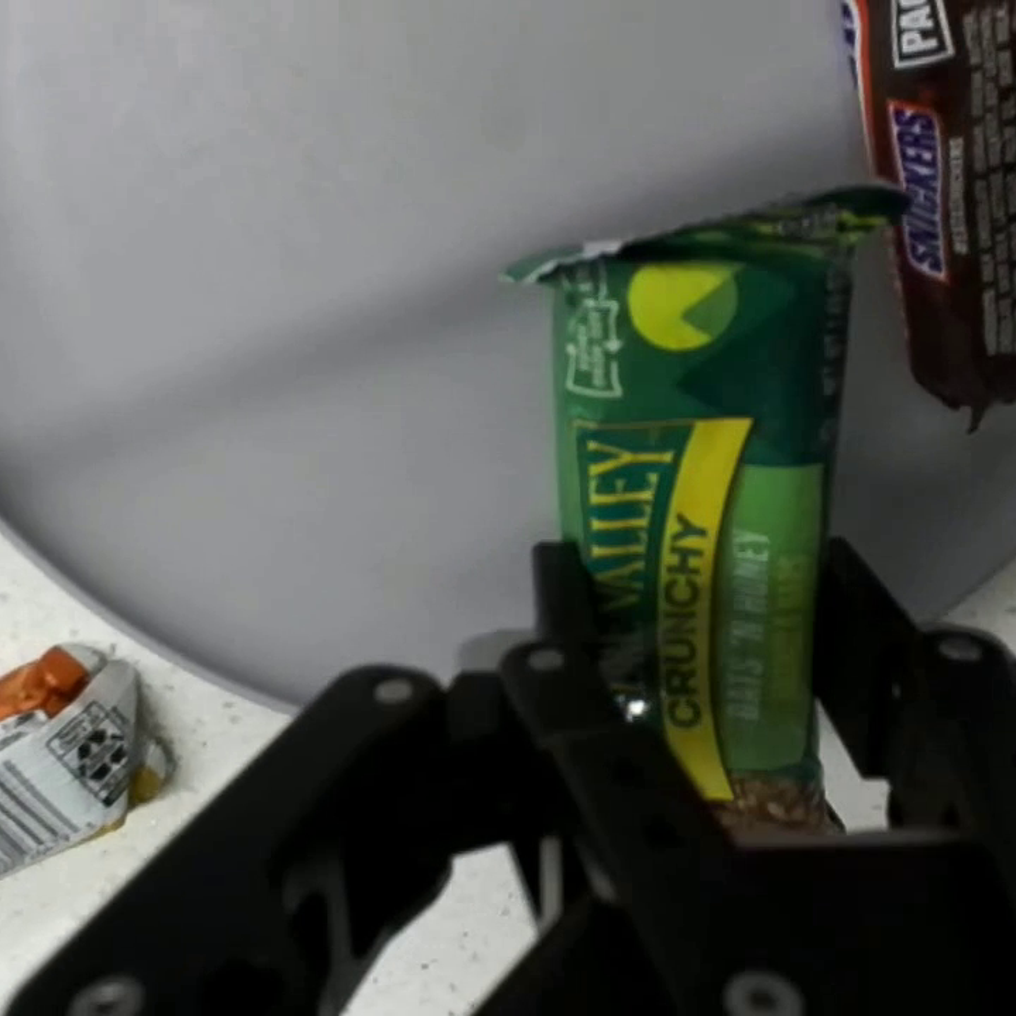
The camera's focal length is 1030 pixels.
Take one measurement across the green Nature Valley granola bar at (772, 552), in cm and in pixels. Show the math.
Real span ~ 8.7 cm
Edge pixels: (703, 223), (820, 775)
Span in the image = sqrt((820 - 703)**2 + (775 - 223)**2) = 564 px
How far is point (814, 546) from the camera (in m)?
0.15
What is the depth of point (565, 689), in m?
0.12
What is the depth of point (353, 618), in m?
0.23
